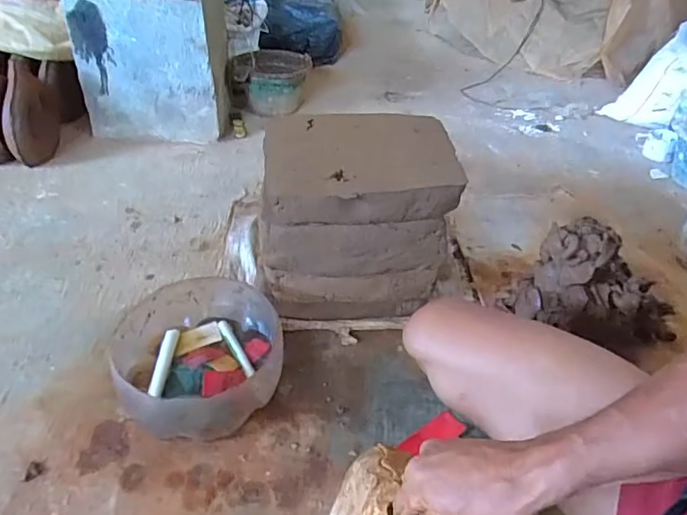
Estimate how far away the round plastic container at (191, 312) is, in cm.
78.1
